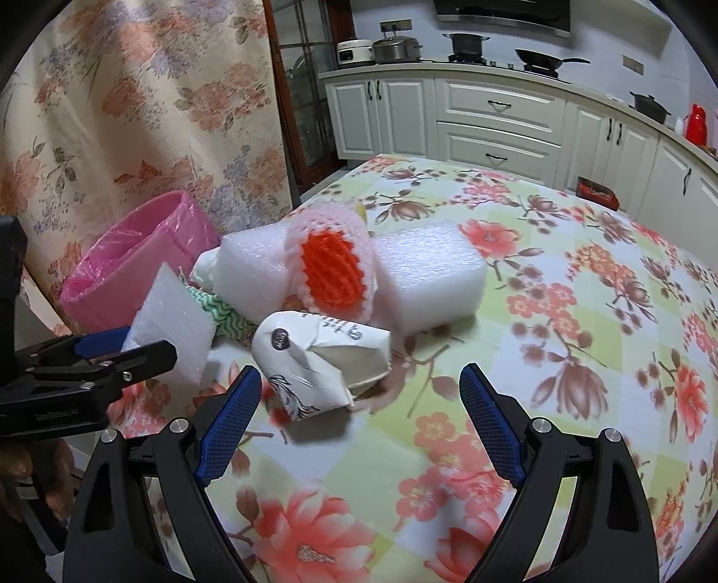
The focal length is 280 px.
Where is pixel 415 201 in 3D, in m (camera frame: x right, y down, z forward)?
(0.070, -0.122, 0.336)

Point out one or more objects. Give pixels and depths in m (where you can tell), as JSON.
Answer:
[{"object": "bin", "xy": [135, 260], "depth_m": 0.218}, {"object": "red-and-pink foam fruit net", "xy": [334, 274]}, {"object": "white foam block", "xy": [431, 278], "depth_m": 0.172}, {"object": "crumpled paper cup", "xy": [314, 359], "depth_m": 0.149}, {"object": "floral curtain", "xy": [135, 112]}, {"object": "foam sheet", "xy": [173, 323], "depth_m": 0.144}]

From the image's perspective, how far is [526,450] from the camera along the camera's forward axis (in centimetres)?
6.1

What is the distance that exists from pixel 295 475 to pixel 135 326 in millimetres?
134

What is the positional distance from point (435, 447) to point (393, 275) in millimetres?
112

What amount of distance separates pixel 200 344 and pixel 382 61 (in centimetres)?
192.2

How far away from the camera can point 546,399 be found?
147 mm

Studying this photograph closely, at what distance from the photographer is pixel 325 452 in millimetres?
152

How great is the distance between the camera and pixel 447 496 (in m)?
0.122

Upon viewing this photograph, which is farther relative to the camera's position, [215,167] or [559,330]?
[215,167]

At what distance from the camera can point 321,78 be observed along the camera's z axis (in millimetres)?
1434

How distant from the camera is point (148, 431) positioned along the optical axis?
16.6 centimetres

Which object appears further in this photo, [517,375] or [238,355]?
[238,355]

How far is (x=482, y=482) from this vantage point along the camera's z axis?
4.83 inches

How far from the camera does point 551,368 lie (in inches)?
6.33

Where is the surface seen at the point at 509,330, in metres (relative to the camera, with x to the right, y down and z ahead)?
(0.114, 0.026, 0.190)

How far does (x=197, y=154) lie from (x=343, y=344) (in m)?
0.486

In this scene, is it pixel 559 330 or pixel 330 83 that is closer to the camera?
pixel 559 330
